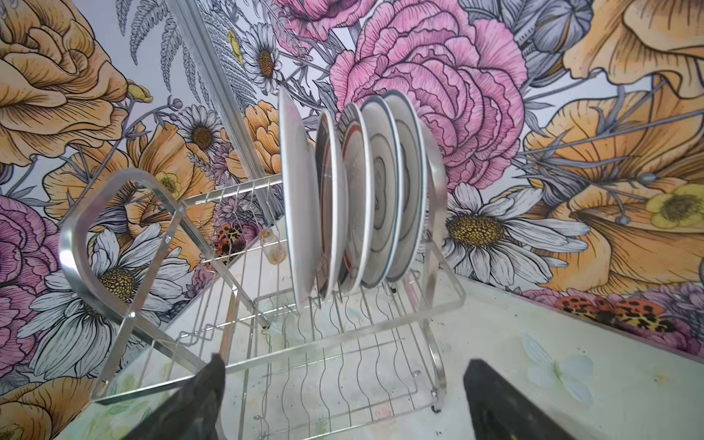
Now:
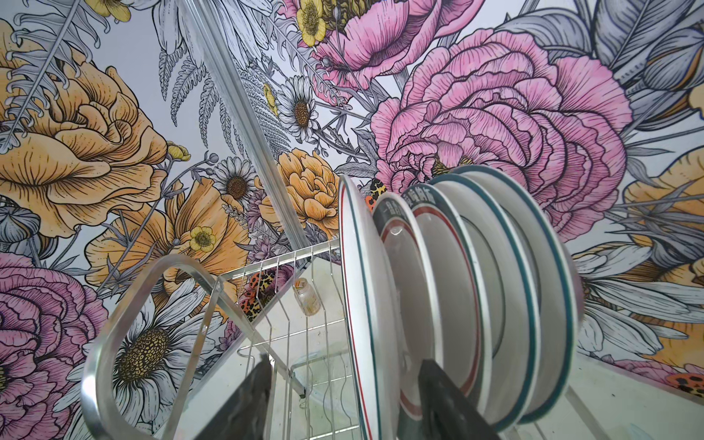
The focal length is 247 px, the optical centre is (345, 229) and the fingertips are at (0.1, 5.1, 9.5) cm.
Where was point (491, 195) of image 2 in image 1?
[390, 109]
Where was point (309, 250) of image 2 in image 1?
[266, 181]
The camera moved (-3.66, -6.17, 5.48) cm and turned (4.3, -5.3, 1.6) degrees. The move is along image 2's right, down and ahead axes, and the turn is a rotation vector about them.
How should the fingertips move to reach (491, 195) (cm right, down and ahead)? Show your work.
Same point in image 1: (390, 109)
Lens distortion: small
With the camera's turn undone = (390, 109) rotated by (-4.3, 5.3, -1.6) degrees = (409, 127)
Shift in x = 409 - 491 = -82 px
Pixels from centre = 409 - 345 = 64 px
Depth = (focal length · move right - pixels from centre · move ahead) / shift = (247 · (-3.66) - 64 · 5.48) / (-82) = (-904.02 - 350.72) / (-82) = -1254.74 / (-82) = 15.3 cm
Right of the camera = (x - centre x) · depth / focal length = (491 - 345) · 15.3 / 247 = 9.0 cm
Down from the camera = (y - centre y) · depth / focal length = (195 - 229) · 15.3 / 247 = -2.1 cm
From the fingertips = (right, down, depth) - fingertips = (9.0, -2.1, 15.3) - (0.1, 5.1, 9.5) = (8.9, -7.2, 5.8) cm
Is that point where the fingertips would close? no
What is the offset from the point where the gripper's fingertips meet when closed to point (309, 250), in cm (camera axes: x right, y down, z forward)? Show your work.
Same point in image 1: (266, 181)
Lens distortion: small, but non-square pixels can throw off triangulation
Depth ≈ 32.5 cm
Right of the camera ≈ -4.8 cm
Down from the camera ≈ 2.6 cm
From the fingertips = (right, down, depth) - fingertips = (-4.8, 2.6, 32.5) - (0.1, 5.1, 9.5) = (-4.9, -2.5, 23.0) cm
Is that point where the fingertips would close? no
